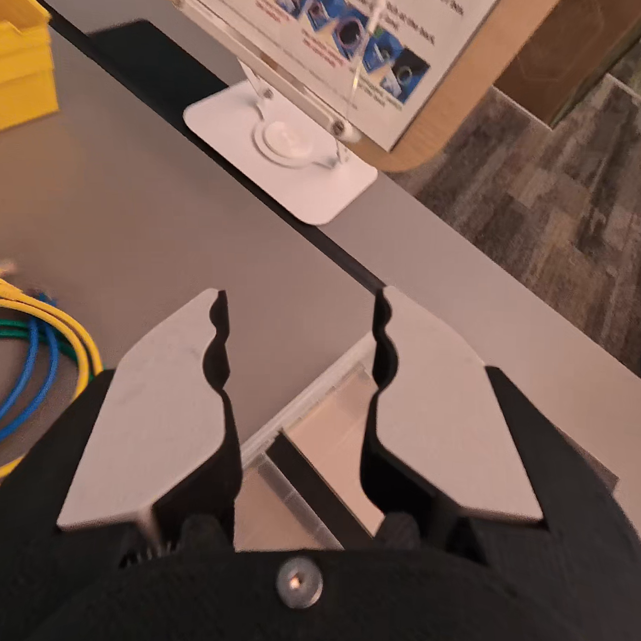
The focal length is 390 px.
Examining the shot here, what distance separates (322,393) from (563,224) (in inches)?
79.86

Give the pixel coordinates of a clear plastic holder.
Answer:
(318, 451)

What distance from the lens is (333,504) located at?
268mm

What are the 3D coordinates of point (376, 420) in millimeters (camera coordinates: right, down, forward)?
(11, 20, 80)

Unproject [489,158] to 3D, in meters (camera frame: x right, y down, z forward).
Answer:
(0.848, -0.821, 1.980)

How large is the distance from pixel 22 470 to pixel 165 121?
489mm

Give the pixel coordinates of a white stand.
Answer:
(283, 152)

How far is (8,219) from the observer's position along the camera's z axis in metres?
0.342

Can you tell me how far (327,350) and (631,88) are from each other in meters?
3.998

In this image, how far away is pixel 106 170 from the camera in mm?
398

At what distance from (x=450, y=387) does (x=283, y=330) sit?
0.304 metres

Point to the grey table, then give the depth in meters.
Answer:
(144,202), 0.395 meters

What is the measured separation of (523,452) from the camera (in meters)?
0.074

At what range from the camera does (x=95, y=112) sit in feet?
1.396

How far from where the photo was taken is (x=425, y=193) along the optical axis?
5.579ft

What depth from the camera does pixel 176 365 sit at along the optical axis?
3.61 inches

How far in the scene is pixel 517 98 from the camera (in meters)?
2.311
